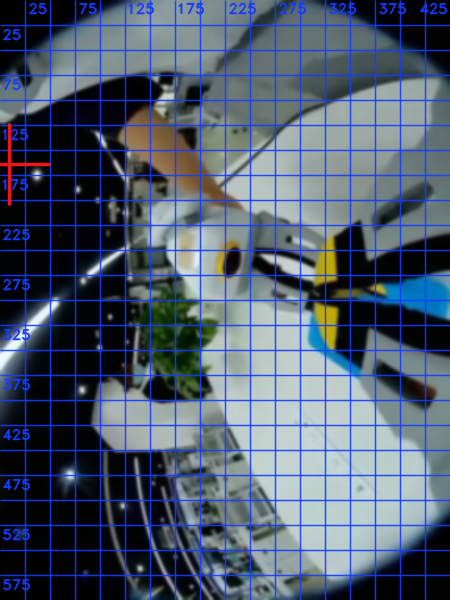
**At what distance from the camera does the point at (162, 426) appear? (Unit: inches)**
96.6 inches

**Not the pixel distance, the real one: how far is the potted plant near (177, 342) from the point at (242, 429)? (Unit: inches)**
19.4 inches

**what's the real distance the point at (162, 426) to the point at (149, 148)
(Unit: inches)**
128.8 inches

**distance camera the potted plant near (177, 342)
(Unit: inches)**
23.6 inches

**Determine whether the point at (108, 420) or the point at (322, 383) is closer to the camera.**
The point at (322, 383)

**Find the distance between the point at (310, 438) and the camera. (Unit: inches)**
12.0 inches

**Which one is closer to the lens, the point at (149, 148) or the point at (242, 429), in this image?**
The point at (149, 148)

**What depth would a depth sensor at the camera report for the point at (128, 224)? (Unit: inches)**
198.5 inches

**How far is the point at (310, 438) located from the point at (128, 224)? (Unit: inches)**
240.5 inches

